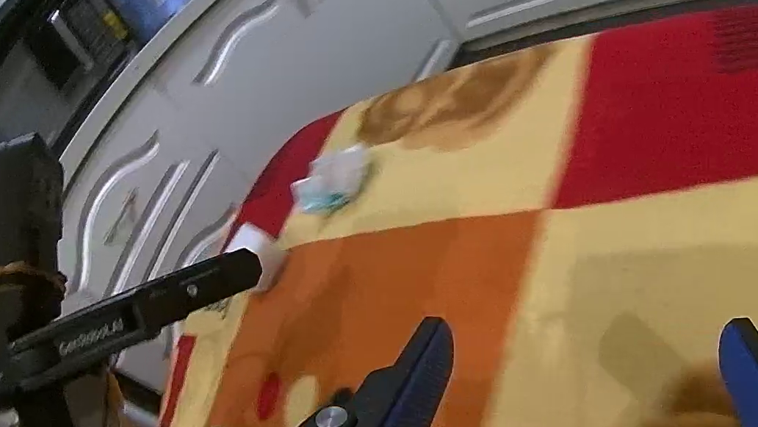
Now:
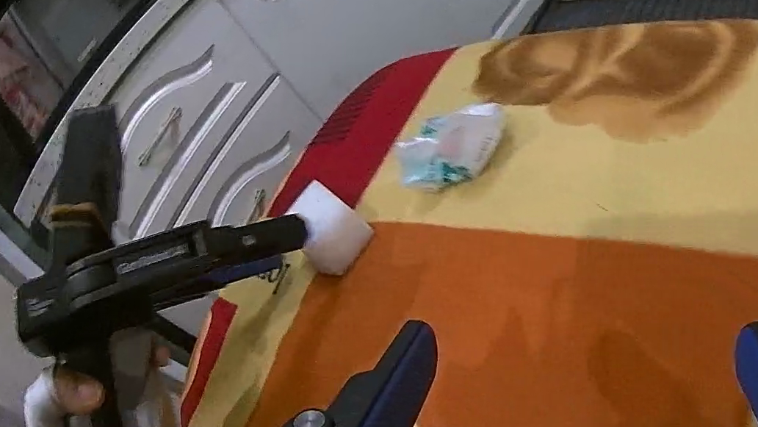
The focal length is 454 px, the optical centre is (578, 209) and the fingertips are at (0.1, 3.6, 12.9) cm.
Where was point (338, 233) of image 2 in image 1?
[263, 259]
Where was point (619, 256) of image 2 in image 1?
[434, 231]
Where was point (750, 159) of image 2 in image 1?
[524, 146]
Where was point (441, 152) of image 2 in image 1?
[325, 184]
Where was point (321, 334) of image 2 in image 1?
[259, 345]
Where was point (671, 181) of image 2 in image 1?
[470, 173]
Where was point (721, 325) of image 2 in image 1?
[492, 262]
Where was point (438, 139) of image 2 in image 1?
[320, 175]
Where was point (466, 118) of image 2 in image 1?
[338, 157]
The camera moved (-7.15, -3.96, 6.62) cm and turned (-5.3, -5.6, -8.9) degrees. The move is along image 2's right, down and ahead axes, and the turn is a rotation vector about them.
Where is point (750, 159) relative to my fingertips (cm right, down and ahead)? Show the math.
Same point in image 1: (524, 146)
Lens distortion: small
Corrected for the turn = (524, 146) rotated by (5.3, 5.6, 8.9) degrees = (582, 99)
Parallax in x = 582 − 750 = -168 px
Pixels from centre = 582 − 578 = 4 px
Depth = (focal length × move right − pixels from centre × move ahead) ÷ parallax = (454 × (-7.15) − 4 × 6.62) ÷ (-168) = (-3246.1 − 26.48) ÷ (-168) = -3272.58 ÷ (-168) = 19.5 cm
Right of the camera ≈ 7.8 cm
Down from the camera ≈ -2.3 cm
Offset = (right, down, depth) − fingertips = (7.8, -2.3, 19.5) − (0.1, 3.6, 12.9) = (7.7, -5.9, 6.6) cm
Is that point where the fingertips would close? no
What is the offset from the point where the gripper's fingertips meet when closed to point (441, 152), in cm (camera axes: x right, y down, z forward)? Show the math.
Same point in image 1: (325, 184)
Lens distortion: too large to triangulate
Estimated depth ≈ 22.7 cm
Right of the camera ≈ -7.1 cm
Down from the camera ≈ -3.0 cm
Offset = (right, down, depth) − fingertips = (-7.1, -3.0, 22.7) − (0.1, 3.6, 12.9) = (-7.2, -6.6, 9.8) cm
Is that point where the fingertips would close? no
